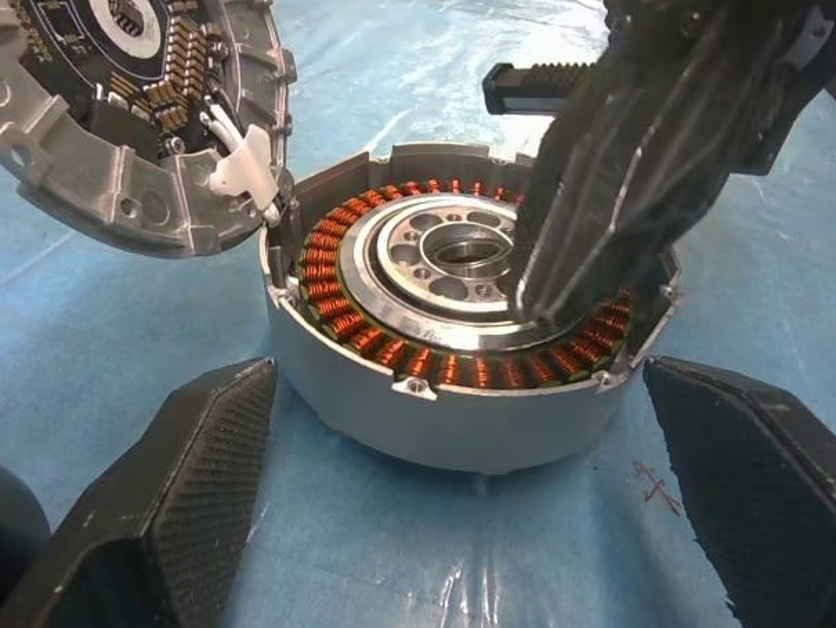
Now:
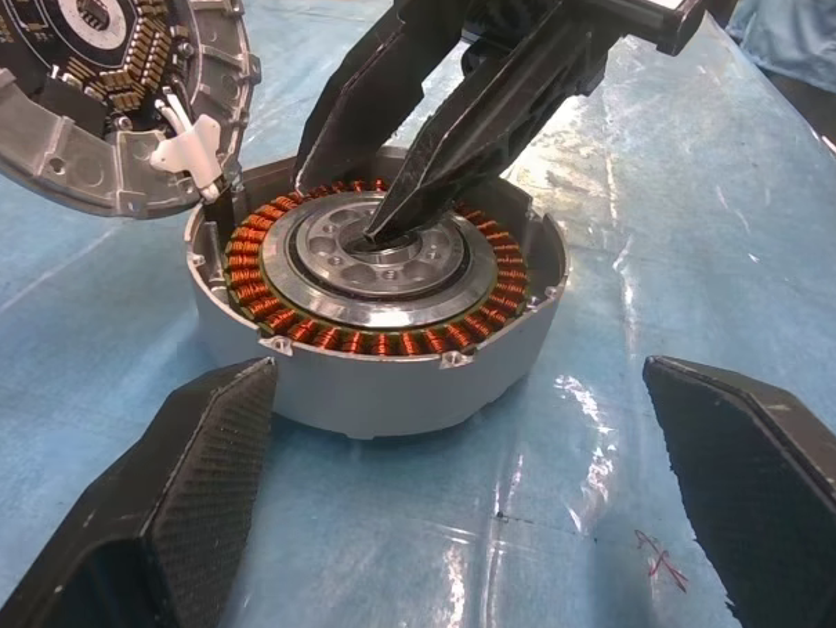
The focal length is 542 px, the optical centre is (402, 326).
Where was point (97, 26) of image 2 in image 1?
[132, 32]
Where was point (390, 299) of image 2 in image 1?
[499, 314]
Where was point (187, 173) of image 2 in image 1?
[247, 195]
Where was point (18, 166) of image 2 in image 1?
[88, 215]
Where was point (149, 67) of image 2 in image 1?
[189, 74]
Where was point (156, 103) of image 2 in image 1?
[201, 116]
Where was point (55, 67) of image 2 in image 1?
[99, 85]
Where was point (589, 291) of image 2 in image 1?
hidden
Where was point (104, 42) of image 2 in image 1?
[141, 49]
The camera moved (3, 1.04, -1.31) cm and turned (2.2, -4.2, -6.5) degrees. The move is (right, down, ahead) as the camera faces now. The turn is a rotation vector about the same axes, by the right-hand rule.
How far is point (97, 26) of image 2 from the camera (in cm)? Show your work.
Match in image 1: (132, 32)
Lens distortion: too large to triangulate
Depth ≈ 11.1 cm
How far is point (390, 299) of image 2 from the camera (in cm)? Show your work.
Match in image 1: (499, 314)
Lens distortion: small
With the camera's turn undone = (499, 314) rotated by (-2.2, 4.2, 6.5) degrees = (540, 348)
Shift in x = 540 - 390 = 150 px
Pixels from centre = 540 - 402 = 138 px
Depth = (focal length · move right - pixels from centre · move ahead) / shift = (542 · 3 - 138 · (-1.31)) / 150 = (1626 - (-180.78)) / 150 = 1806.78 / 150 = 12.0 cm
